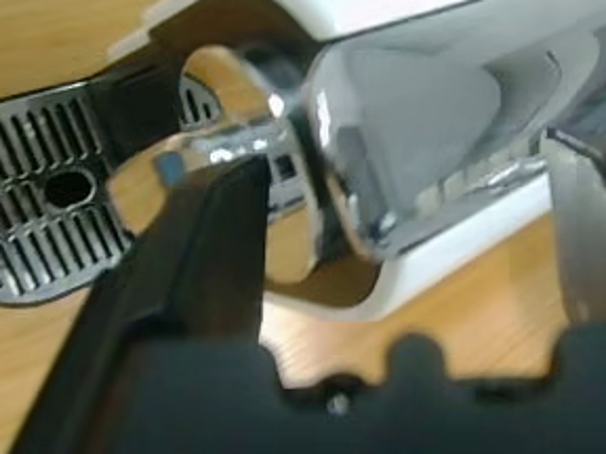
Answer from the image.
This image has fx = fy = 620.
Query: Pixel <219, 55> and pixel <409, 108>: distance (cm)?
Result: Close to 4.6 centimeters.
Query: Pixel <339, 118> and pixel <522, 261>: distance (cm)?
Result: Close to 39.0 centimeters.
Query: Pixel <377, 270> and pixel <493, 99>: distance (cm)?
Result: Close to 5.3 centimeters.
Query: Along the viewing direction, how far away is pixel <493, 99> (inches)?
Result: That's 6.1 inches.
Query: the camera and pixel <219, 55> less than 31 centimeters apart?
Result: yes
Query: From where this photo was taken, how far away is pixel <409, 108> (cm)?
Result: It's 14.4 centimeters away.
